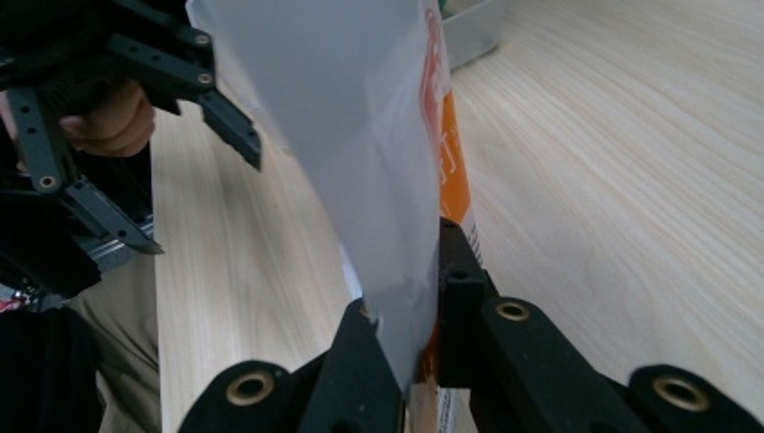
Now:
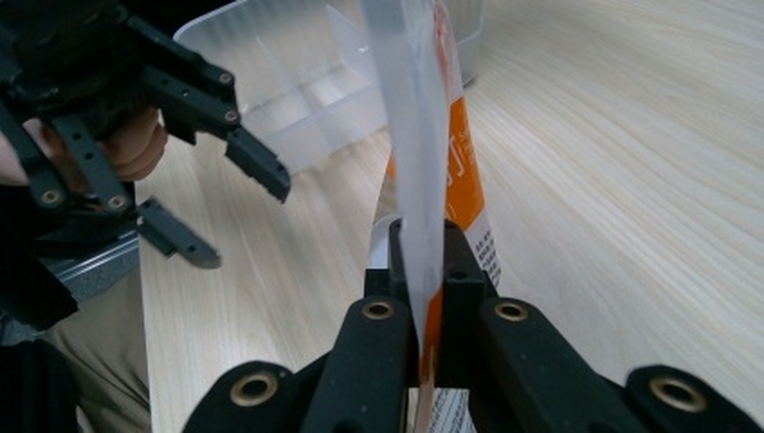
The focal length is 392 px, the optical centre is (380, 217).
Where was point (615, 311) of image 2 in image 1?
[646, 286]
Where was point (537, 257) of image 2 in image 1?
[562, 228]
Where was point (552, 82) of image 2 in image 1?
[583, 46]
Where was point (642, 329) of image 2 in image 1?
[676, 305]
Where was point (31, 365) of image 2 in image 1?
[55, 330]
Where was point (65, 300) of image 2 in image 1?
[91, 272]
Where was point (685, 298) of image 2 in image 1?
[728, 274]
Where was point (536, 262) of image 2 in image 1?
[560, 234]
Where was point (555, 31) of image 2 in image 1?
out of view
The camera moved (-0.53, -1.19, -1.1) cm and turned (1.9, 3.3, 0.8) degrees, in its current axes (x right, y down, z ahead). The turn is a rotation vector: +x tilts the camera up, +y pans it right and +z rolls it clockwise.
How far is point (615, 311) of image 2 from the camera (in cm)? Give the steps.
Match in image 1: (646, 286)
Lens distortion: small
With the camera's turn undone = (646, 286) rotated by (-1.9, -3.3, -0.8) degrees = (617, 293)
Parallax in y = 293 − 311 = -18 px
Pixels from centre = 293 − 217 = 76 px
Depth = (focal length × move down − pixels from centre × move ahead) ÷ parallax = (392 × (-1.19) − 76 × (-1.1)) ÷ (-18) = (-466.48 − (-83.6)) ÷ (-18) = -382.88 ÷ (-18) = 21.3 cm
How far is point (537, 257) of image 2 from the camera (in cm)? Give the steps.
Match in image 1: (562, 228)
Lens distortion: small
With the camera's turn undone = (562, 228) rotated by (-1.9, -3.3, -0.8) degrees = (536, 238)
Parallax in y = 238 − 257 = -19 px
Pixels from centre = 238 − 217 = 21 px
Depth = (focal length × move down − pixels from centre × move ahead) ÷ parallax = (392 × (-1.19) − 21 × (-1.1)) ÷ (-19) = (-466.48 − (-23.1)) ÷ (-19) = -443.38 ÷ (-19) = 23.3 cm
